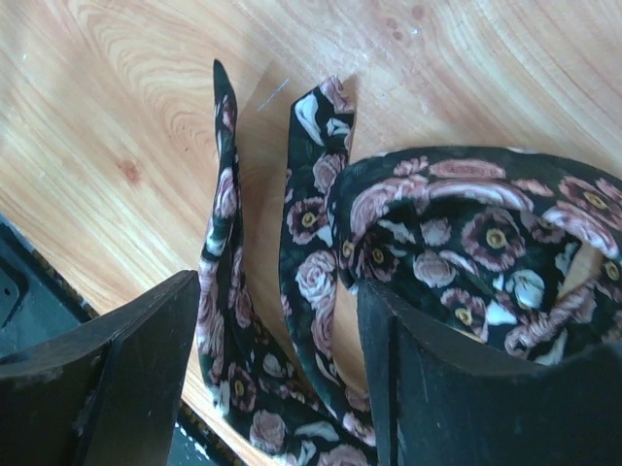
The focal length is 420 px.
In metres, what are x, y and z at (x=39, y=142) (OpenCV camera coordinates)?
(-0.176, -0.059, 0.260)

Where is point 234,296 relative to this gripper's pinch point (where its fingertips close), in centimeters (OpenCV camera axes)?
(-2.7, 1.6, 6.9)

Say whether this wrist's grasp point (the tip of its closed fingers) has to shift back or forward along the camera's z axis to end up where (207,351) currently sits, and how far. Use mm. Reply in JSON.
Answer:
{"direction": "forward", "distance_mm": 36}

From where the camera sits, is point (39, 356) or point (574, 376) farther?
point (39, 356)

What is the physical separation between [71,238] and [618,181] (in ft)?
1.005

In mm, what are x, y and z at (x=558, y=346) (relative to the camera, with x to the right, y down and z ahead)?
(108, 50, 186)

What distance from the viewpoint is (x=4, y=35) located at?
0.787ft

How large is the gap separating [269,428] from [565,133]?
0.184 meters

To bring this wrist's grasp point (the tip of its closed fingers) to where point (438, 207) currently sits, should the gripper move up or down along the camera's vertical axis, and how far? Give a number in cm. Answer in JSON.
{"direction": "up", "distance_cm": 2.7}

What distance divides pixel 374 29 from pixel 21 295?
318 mm

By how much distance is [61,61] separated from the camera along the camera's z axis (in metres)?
0.233

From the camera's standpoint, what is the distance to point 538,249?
0.520 feet

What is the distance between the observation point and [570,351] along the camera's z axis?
0.183 meters

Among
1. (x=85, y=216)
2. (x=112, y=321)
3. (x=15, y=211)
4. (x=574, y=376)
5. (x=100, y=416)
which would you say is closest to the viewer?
(x=574, y=376)

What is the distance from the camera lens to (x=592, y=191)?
0.139 metres

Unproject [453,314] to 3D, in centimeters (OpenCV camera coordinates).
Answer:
(6.1, 3.5, 18.1)

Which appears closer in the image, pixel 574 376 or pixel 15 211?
pixel 574 376

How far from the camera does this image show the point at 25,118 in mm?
257

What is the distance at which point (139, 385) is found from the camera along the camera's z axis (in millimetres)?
90

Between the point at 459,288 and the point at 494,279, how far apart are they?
0.019 m

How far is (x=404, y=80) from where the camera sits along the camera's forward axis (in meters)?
0.180

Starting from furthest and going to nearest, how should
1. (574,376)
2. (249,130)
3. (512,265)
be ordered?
(249,130), (512,265), (574,376)

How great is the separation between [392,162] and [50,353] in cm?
12.9

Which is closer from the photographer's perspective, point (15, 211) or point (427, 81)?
point (427, 81)

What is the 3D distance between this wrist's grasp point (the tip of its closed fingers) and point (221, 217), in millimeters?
45

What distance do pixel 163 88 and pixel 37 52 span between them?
0.090 m

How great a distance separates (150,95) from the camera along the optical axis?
0.222 m
